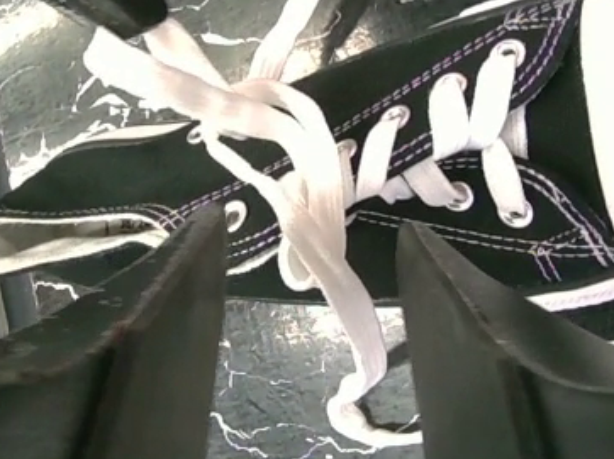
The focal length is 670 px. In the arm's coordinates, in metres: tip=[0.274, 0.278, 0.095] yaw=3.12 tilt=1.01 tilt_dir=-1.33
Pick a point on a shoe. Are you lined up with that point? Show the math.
Shoe: pixel (599, 132)
Where the gripper would land if lowered vertically: (332, 233)
Gap right in the image ≈ 0.062 m
Gap up in the image ≈ 0.024 m
Image right, in the arm's axes = (cos(yaw), sin(yaw)) = (cos(3.12), sin(3.12)) = (-1.000, 0.022)
Image up, in the arm's axes = (-sin(yaw), cos(yaw)) = (-0.022, -1.000)
Move = gap right × image right + gap up × image up = 0.062 × (-1.000, 0.022) + 0.024 × (-0.022, -1.000) = (-0.063, -0.023) m
Goal = tip + move = (0.274, 0.278) + (-0.063, -0.023) = (0.211, 0.255) m
Length of the move = √((-0.063)² + (-0.023)²) = 0.067 m
Lined up (within 0.02 m)? 0.067 ≥ 0.02, so no
